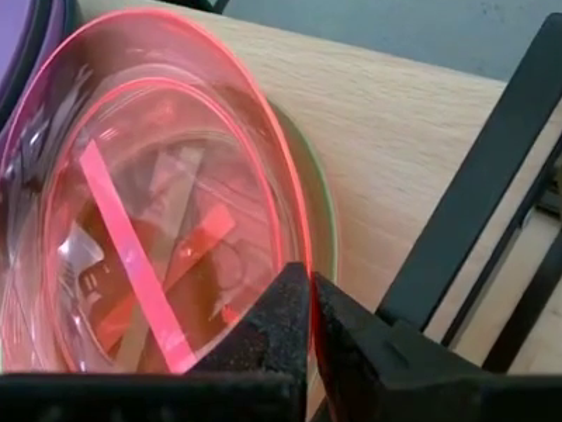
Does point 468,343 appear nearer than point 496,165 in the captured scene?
No

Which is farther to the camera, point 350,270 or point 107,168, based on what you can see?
point 107,168

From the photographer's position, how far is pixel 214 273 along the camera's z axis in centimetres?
15.0

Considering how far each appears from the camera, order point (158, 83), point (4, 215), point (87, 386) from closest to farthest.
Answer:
point (87, 386), point (158, 83), point (4, 215)

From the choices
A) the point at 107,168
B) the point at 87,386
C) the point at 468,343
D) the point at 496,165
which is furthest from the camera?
the point at 468,343

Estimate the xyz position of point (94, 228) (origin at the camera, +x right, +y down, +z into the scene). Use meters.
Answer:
(-0.075, 0.007, 0.178)

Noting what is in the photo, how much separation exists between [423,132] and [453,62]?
1264 millimetres

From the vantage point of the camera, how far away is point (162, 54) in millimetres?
147

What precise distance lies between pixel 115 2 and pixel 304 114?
16.5 centimetres

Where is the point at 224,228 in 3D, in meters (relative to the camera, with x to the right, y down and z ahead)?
(-0.019, 0.006, 0.148)

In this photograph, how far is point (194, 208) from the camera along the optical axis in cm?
15.4

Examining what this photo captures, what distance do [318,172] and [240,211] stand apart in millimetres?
30

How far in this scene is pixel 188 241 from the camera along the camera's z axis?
0.156 metres

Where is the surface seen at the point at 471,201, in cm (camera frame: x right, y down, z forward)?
(4.0, -0.2, 9.8)

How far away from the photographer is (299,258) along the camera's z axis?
0.130 metres

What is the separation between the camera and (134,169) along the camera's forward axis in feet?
0.547

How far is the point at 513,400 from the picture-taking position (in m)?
0.036

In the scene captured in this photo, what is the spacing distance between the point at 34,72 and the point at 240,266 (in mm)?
134

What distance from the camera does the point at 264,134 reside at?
12.9 cm

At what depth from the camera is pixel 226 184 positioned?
5.69 inches

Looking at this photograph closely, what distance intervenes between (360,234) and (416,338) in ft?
0.237

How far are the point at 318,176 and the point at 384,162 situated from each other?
0.85 inches

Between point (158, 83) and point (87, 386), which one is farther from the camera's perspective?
point (158, 83)
